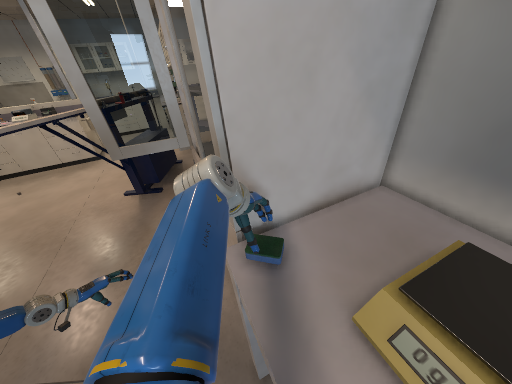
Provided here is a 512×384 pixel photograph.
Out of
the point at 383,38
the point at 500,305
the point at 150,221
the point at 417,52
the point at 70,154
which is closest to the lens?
the point at 500,305

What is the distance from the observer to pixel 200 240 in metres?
0.17

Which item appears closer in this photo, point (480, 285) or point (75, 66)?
point (480, 285)

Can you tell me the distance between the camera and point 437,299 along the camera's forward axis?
31.1cm

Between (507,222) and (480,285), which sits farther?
(507,222)

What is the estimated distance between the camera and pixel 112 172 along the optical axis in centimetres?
338.8

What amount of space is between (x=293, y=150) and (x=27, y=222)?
343.5cm

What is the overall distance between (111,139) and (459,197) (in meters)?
1.55

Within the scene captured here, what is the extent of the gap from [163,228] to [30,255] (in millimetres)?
2730

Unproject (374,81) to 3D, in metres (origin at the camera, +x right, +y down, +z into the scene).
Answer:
(0.316, -0.295, 0.509)

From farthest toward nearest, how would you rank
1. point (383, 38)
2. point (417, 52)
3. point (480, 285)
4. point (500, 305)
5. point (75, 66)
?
point (75, 66), point (417, 52), point (383, 38), point (480, 285), point (500, 305)

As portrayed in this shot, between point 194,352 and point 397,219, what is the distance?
662 mm

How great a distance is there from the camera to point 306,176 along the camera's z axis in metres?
0.57

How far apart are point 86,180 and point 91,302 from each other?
2634 millimetres

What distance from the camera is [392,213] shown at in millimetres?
605

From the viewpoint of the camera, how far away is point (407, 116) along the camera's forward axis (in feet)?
1.99

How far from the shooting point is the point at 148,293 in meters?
0.13

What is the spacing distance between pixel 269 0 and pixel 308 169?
0.37 metres

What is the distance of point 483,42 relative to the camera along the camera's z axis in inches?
16.91

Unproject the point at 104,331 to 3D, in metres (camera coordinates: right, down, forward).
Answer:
(-0.972, 0.895, 1.224)

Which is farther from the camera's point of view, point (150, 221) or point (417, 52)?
point (150, 221)

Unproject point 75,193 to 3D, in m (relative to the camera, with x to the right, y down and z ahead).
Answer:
(-2.688, 0.022, 2.843)

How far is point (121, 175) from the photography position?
324.6 cm
